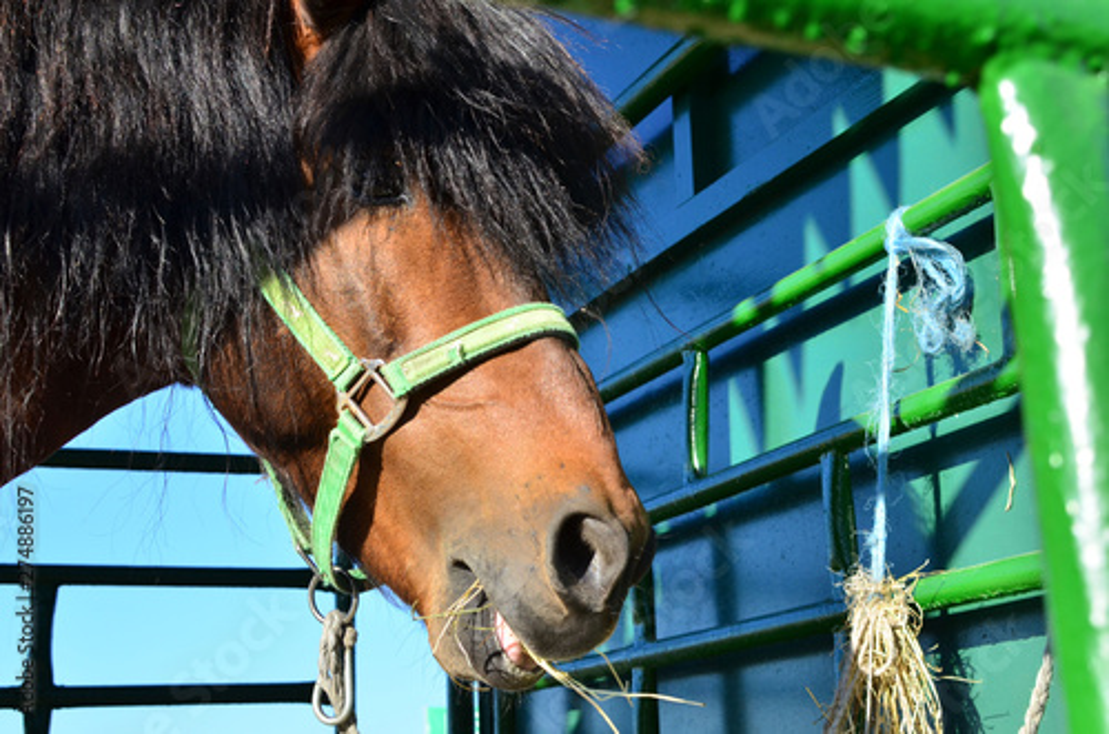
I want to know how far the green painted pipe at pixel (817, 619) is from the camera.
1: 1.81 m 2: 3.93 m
1
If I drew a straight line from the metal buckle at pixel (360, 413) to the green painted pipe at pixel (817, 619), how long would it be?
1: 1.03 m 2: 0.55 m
2
